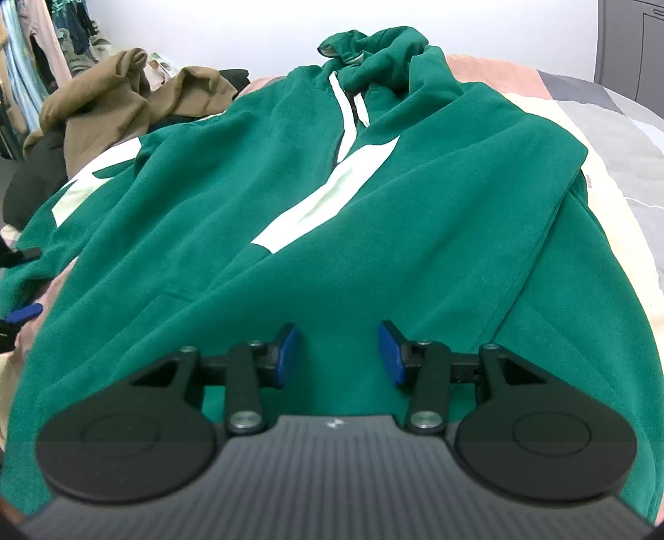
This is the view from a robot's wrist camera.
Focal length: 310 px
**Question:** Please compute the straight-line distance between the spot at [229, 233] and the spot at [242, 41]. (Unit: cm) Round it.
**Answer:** Approximately 160cm

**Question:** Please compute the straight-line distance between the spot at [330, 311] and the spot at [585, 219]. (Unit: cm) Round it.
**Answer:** Approximately 17cm

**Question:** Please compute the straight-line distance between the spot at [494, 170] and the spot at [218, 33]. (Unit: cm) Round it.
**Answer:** Approximately 173cm

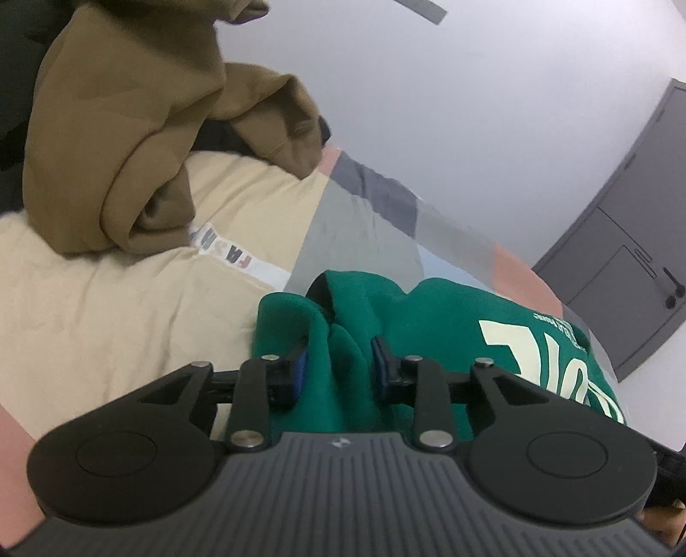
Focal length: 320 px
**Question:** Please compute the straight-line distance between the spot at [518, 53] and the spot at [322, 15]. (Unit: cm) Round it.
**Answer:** Approximately 86cm

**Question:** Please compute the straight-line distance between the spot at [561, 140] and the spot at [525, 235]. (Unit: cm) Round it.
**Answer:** Approximately 60cm

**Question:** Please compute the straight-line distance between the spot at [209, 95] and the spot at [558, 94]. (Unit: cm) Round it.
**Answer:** Approximately 158cm

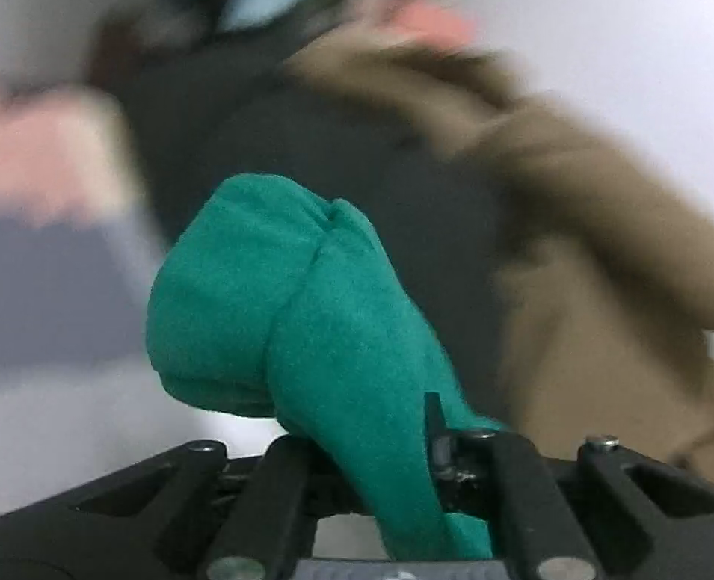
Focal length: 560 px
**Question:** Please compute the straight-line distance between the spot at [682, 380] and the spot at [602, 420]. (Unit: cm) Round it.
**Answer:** Approximately 9cm

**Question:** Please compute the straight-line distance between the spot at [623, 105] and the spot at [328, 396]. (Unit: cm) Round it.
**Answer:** Approximately 159cm

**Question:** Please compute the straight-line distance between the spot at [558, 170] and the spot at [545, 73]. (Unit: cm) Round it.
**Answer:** Approximately 136cm

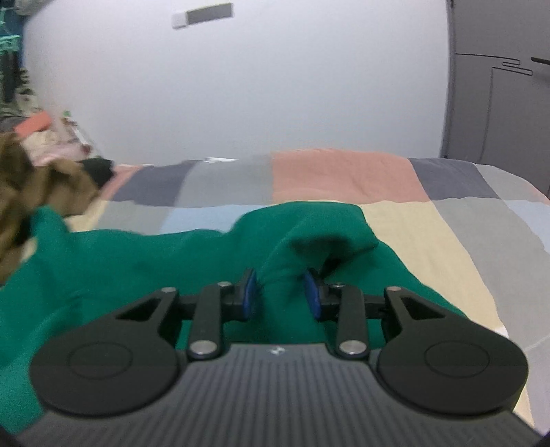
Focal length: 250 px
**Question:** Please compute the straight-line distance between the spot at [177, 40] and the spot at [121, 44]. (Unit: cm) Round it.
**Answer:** Approximately 37cm

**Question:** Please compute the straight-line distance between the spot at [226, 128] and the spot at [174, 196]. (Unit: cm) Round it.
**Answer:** Approximately 110cm

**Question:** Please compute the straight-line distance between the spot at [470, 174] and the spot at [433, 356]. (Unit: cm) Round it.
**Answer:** Approximately 44cm

